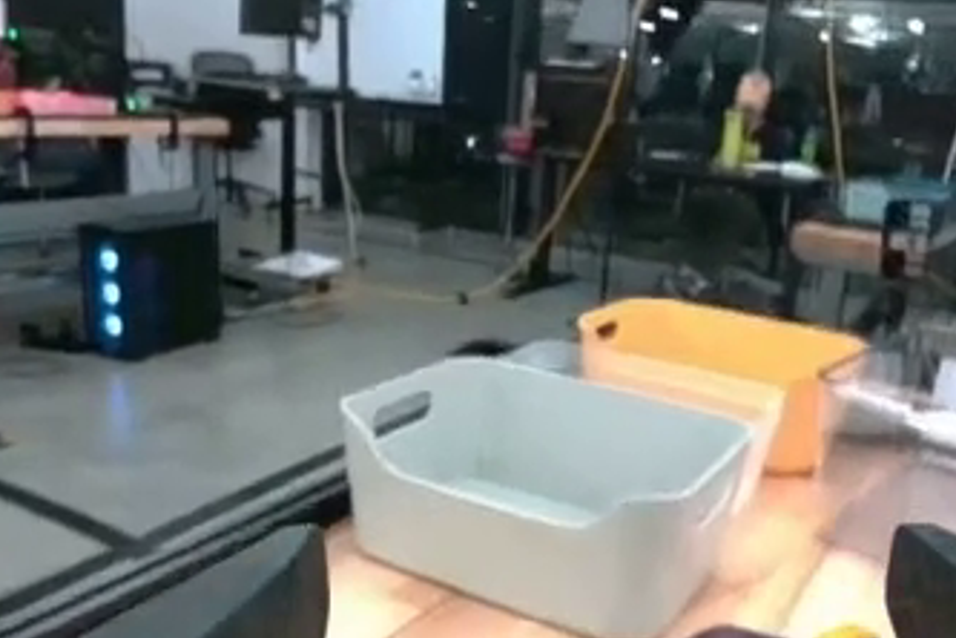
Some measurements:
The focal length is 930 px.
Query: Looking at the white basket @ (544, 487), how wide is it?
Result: Approximately 19.9 cm.
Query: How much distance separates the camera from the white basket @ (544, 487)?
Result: Somewhere near 58.4 cm.
